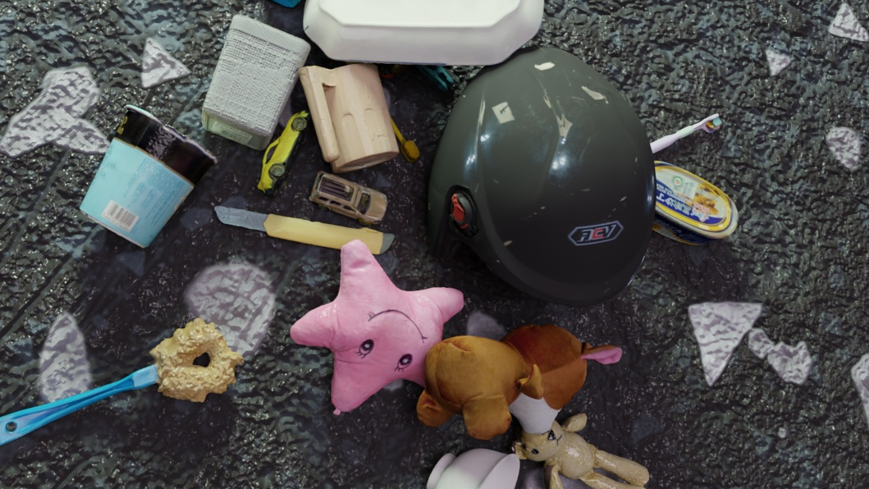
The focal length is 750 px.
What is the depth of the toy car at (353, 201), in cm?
85.7
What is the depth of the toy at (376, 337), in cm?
81.0
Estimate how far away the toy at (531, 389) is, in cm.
78.9
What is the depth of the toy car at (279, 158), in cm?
84.6
